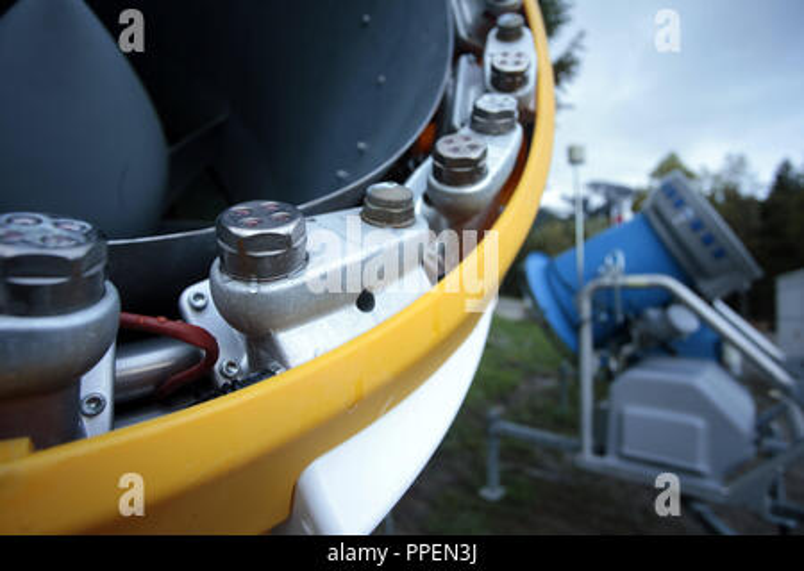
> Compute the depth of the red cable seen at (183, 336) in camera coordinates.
384 mm or so.
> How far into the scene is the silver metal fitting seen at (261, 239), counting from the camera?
It's roughly 355 mm from the lens.
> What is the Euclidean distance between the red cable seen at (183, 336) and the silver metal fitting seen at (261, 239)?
Roughly 85 mm in a straight line.
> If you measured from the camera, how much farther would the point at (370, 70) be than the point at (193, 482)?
Approximately 245 mm.
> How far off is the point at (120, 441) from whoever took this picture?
Roughly 308 mm.
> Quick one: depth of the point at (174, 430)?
Depth: 315 mm.
